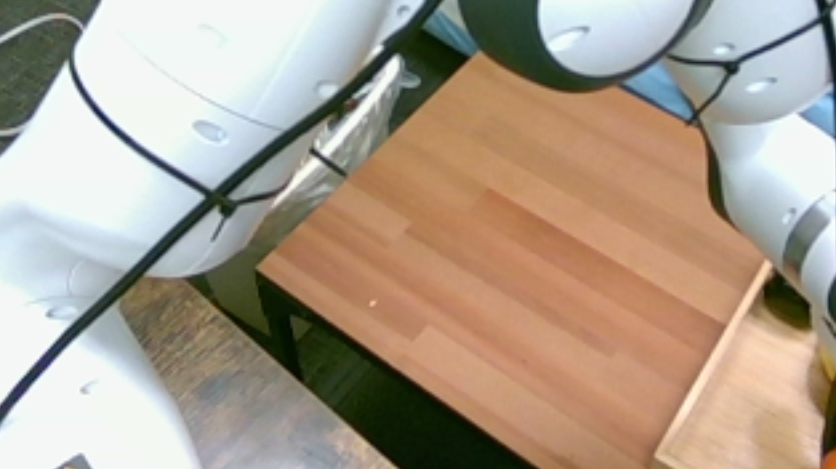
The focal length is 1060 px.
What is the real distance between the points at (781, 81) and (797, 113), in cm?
3.1
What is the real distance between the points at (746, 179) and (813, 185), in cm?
4.8
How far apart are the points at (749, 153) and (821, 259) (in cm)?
9.0
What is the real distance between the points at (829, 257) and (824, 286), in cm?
2.1
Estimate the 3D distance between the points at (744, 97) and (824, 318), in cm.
44.6
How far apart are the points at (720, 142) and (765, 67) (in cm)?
21.0
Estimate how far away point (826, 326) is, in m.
0.894
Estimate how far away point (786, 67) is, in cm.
52.0
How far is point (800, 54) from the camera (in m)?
0.516
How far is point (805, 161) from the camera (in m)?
0.726
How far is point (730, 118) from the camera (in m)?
0.567
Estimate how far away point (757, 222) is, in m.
0.735
